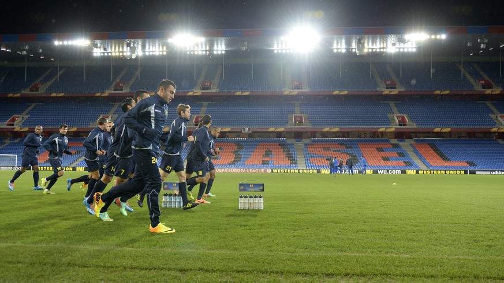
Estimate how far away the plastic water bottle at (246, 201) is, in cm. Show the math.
Edges: (246, 194), (245, 209)
True size: about 37.7 cm
Size in pixels = sqrt((246 - 245)^2 + (209 - 194)^2) = 15 px
Focal length: about 340 px
Distance = focal length * true size / size in pixels = 340 * 37.7 / 15 = 854.5 cm
